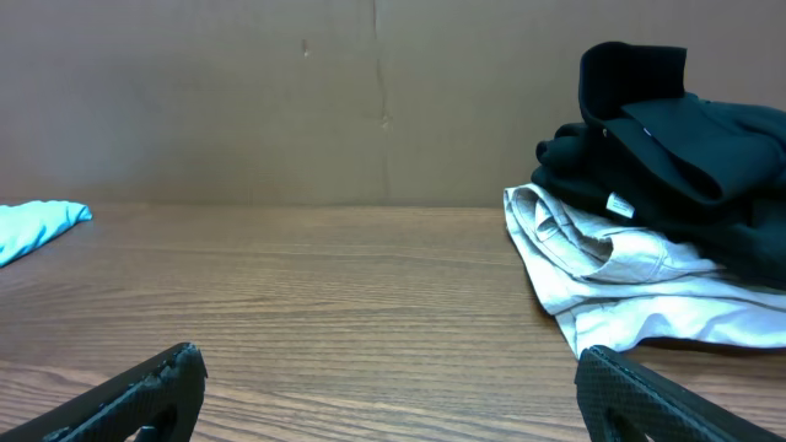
Determine if the end effector, advanced 520 millimeters along its pointing direction, would still be short of the black garment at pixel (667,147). (yes/no) -> No
What lateral correction lines the TCP up with the black garment? -> Right: 219 millimeters
